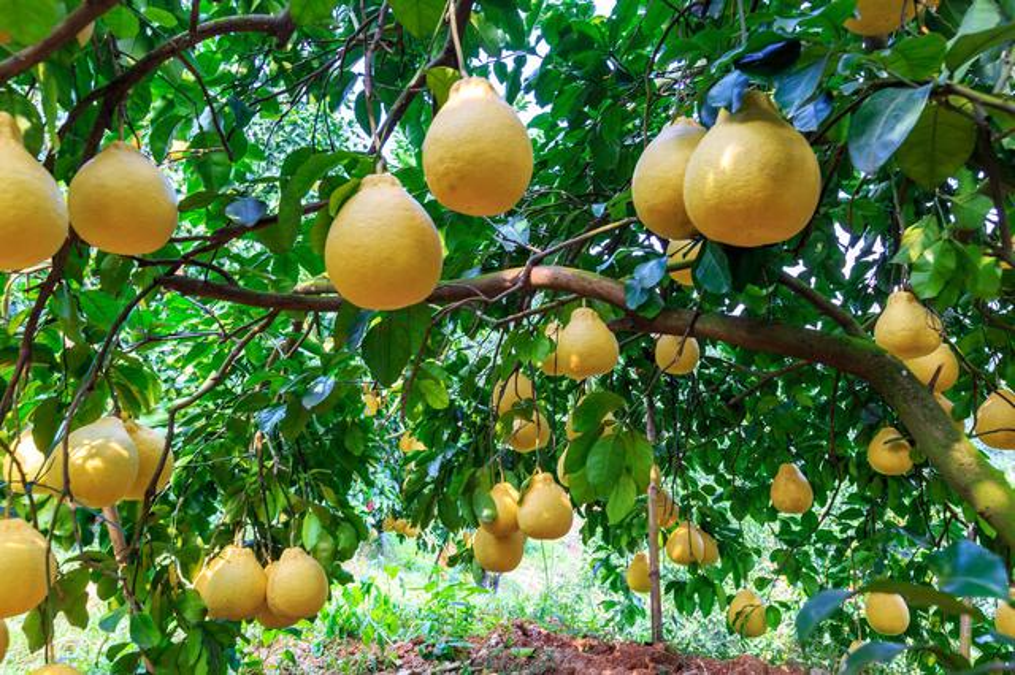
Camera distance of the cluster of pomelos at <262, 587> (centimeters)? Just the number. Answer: 239.0
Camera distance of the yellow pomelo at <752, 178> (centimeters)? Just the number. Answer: 136.7
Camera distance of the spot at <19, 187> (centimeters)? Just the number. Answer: 135.0
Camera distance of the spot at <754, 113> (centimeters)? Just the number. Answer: 141.4
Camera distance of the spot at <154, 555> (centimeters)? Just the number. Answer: 246.9
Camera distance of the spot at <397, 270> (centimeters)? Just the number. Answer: 139.1
